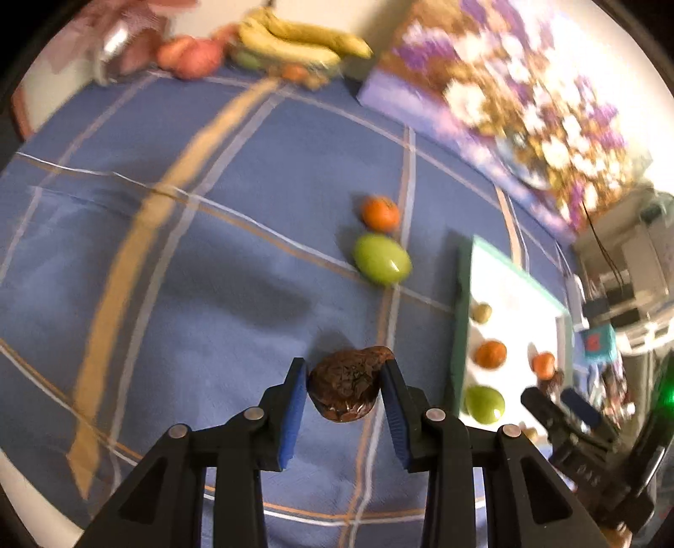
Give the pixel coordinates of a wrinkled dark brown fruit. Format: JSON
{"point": [346, 389]}
